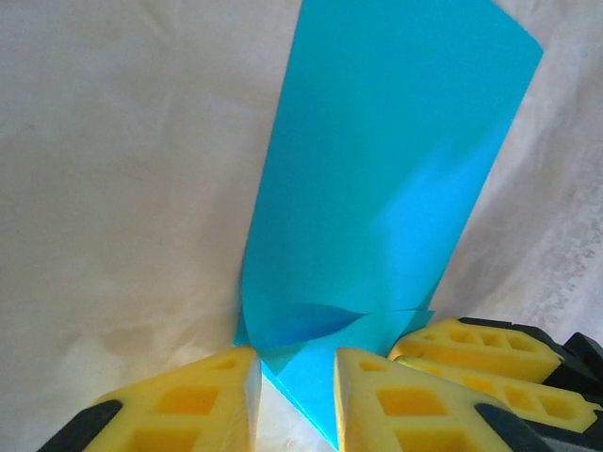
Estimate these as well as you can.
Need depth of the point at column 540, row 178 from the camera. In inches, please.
7.3 inches.

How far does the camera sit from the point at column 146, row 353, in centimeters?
7.7 centimeters.

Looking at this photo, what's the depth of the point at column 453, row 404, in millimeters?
63 millimeters.

